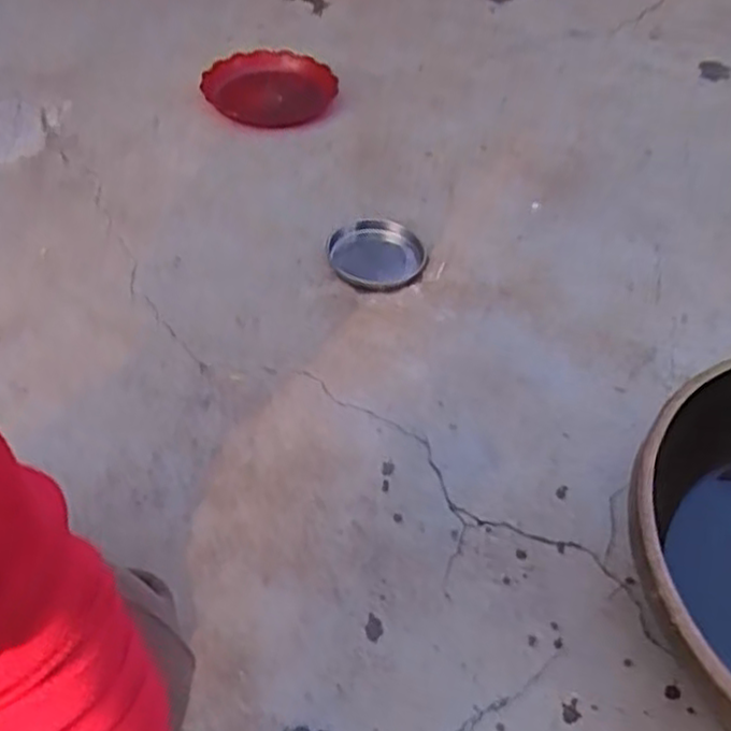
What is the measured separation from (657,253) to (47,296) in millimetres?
869

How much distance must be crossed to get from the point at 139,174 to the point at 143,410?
19.74 inches

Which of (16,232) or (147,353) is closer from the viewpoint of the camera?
(147,353)

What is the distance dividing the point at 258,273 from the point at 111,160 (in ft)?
1.274

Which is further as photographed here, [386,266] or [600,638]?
[386,266]

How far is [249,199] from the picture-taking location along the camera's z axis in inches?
47.62

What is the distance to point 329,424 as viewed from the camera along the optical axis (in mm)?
906

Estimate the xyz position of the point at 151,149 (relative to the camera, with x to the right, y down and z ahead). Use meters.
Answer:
(-0.355, -0.357, 1.295)

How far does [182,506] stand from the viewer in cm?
81.8

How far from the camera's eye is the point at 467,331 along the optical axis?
1.018m

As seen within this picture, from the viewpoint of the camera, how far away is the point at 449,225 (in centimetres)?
115.1

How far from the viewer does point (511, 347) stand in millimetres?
1000

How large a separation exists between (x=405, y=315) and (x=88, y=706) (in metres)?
0.793

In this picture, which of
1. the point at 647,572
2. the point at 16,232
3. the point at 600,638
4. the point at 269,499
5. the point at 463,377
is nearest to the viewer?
the point at 647,572

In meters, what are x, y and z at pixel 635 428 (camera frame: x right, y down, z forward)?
(0.321, 0.075, 0.921)

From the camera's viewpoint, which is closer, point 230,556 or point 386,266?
point 230,556

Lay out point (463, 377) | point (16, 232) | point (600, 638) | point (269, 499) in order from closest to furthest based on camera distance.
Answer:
point (600, 638) → point (269, 499) → point (463, 377) → point (16, 232)

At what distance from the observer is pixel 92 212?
118.2cm

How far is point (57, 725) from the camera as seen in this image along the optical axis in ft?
0.935

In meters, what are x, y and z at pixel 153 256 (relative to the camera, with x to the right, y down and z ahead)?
(-0.300, -0.154, 1.106)

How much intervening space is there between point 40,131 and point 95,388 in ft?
1.920

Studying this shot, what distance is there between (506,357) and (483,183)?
0.989 ft

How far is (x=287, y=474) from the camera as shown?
0.859 metres
